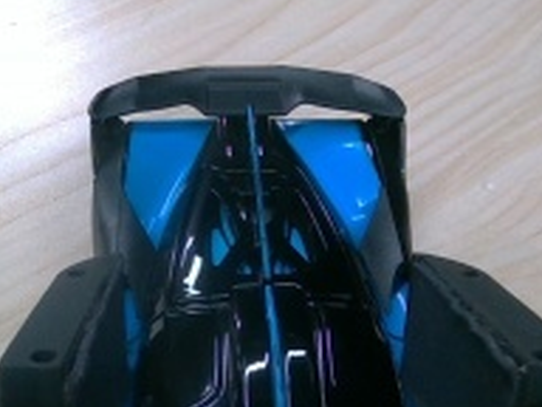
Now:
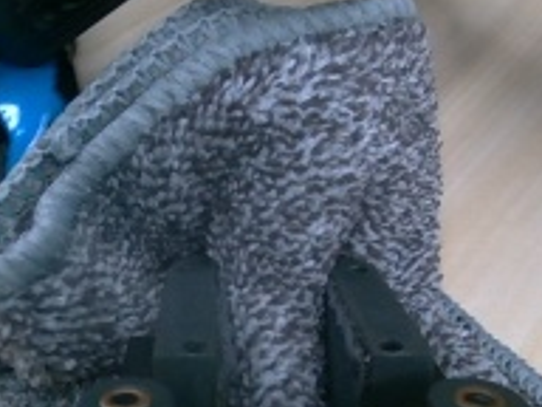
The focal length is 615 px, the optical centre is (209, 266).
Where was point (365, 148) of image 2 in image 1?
out of view
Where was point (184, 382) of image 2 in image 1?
moved
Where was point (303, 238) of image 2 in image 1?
out of view
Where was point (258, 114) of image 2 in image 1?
out of view
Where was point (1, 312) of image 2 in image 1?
out of view
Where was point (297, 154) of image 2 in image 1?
out of view
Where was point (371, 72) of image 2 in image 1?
out of view
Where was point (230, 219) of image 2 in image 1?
out of view
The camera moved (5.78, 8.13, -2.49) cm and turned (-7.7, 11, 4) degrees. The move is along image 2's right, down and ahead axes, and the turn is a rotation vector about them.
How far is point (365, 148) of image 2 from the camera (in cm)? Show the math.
In image 1: out of view, so can't triangulate
Depth by eye: about 9.6 cm
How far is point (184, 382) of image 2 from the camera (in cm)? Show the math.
In image 1: it moved, so can't triangulate
Depth by eye: about 7.2 cm
